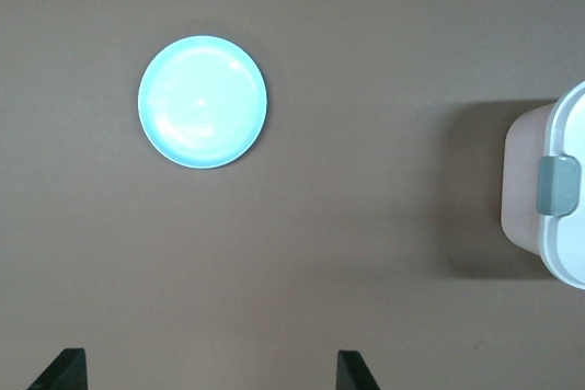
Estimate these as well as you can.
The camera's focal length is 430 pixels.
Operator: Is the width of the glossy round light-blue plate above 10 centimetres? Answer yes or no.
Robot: yes
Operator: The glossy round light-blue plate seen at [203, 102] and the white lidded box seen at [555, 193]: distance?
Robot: 45.0 centimetres
